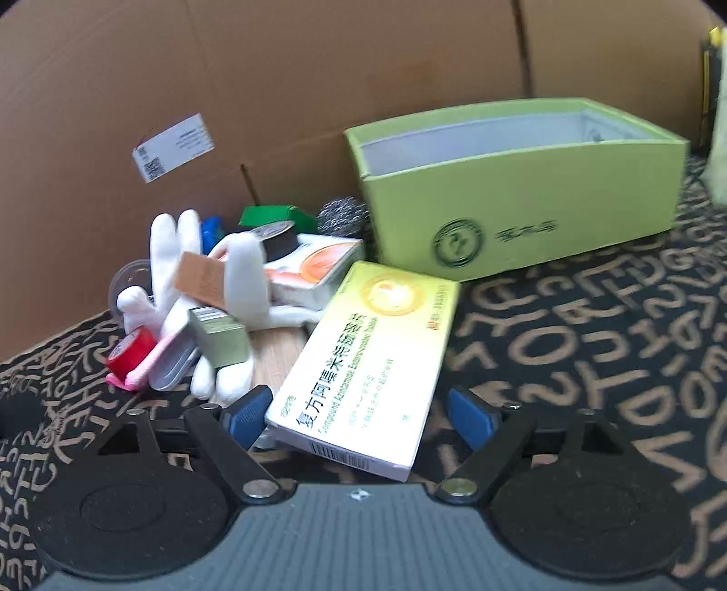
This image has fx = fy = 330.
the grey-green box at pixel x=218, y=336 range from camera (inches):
7.2
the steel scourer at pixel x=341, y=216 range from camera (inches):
10.2
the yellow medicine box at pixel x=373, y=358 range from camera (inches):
5.7
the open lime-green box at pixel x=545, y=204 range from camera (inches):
7.3
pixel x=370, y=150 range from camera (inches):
11.9
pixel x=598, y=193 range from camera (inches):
7.1
